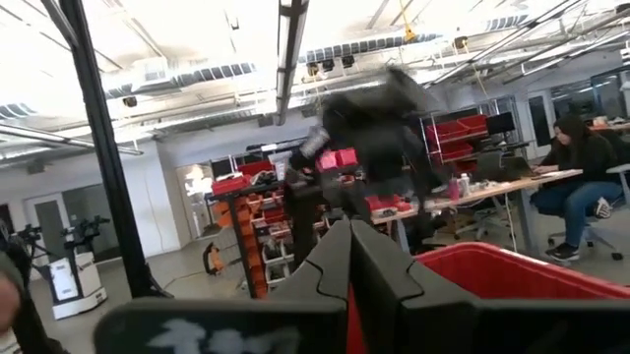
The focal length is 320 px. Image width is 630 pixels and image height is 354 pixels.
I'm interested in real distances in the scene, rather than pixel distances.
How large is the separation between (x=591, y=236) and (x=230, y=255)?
10.381 ft

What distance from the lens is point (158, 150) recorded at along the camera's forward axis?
484.1 cm

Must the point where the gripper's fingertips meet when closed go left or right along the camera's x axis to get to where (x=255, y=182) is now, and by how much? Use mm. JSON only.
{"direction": "left", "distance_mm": 473}

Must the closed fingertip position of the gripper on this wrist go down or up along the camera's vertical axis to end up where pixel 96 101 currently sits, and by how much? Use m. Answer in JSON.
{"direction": "up", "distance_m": 0.191}

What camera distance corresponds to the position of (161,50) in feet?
11.070

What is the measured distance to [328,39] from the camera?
3.621 meters

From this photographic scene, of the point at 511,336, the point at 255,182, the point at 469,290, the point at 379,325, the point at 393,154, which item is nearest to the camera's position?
the point at 511,336

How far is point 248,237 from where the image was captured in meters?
2.523

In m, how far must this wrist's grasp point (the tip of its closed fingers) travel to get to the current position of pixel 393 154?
0.352

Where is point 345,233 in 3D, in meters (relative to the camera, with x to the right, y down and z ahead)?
(0.008, 0.016, 0.091)

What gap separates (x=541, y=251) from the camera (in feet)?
9.327

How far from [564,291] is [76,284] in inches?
184.57

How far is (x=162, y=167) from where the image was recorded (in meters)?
4.838

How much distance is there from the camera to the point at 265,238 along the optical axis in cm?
240.9

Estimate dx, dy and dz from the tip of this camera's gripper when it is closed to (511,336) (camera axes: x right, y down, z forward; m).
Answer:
(0.011, -0.001, -0.074)

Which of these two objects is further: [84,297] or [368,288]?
[84,297]

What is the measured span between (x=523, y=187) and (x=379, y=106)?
96.55 inches

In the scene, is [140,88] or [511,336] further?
[140,88]

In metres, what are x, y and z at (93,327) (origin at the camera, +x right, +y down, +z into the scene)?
(-2.282, 1.526, 3.213)

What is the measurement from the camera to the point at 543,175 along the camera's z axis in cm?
248.0

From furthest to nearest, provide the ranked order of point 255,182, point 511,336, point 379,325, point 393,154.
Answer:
point 255,182, point 393,154, point 379,325, point 511,336

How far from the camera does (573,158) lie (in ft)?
8.453

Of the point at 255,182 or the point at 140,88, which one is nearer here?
the point at 255,182

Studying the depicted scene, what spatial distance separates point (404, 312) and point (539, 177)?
2.988 meters

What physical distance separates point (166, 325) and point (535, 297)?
61.2 cm

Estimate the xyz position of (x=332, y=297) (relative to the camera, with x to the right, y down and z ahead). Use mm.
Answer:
(3, 21, 56)

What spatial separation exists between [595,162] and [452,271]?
2702 mm
